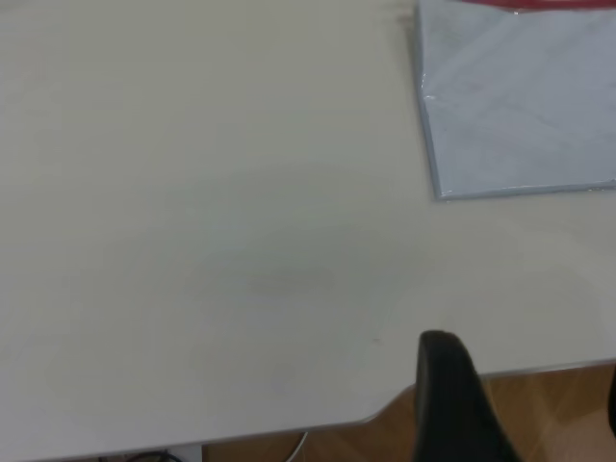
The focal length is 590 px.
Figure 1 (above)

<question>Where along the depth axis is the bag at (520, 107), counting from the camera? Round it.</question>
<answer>Approx. 58 cm</answer>
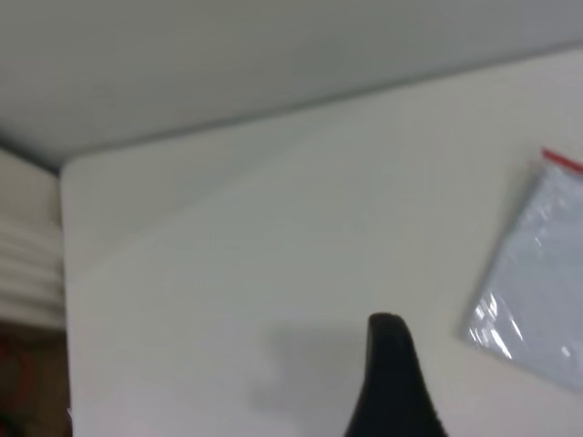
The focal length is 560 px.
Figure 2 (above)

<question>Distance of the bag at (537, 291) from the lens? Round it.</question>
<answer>Approx. 61 cm</answer>
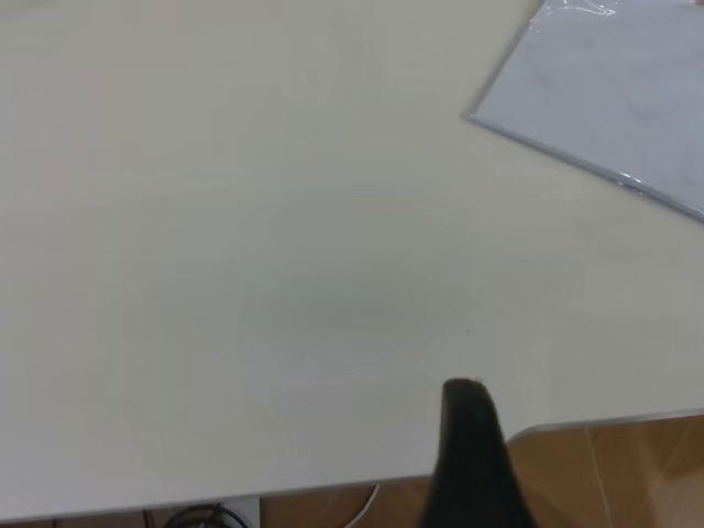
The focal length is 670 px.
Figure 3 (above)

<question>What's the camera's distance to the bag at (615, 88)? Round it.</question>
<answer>Approx. 58 cm</answer>
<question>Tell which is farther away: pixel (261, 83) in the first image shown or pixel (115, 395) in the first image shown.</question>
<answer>Pixel (261, 83) in the first image shown</answer>
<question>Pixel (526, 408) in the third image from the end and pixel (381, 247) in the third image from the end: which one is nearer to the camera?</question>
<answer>Pixel (381, 247) in the third image from the end</answer>
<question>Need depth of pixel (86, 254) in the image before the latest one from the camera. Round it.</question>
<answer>Approx. 69 cm</answer>
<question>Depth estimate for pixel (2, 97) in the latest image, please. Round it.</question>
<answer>Approx. 58 cm</answer>
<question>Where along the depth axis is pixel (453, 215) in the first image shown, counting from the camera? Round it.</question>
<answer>Approx. 53 cm</answer>
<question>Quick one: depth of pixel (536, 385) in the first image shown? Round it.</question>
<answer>Approx. 137 cm</answer>
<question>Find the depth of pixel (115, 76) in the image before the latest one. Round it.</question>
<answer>Approx. 59 cm</answer>
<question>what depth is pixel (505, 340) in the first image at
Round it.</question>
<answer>Approx. 48 cm</answer>
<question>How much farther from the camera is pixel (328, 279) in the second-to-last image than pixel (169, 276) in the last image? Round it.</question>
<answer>14 cm</answer>
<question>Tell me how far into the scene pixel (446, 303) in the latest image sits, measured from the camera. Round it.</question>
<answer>Approx. 50 cm</answer>
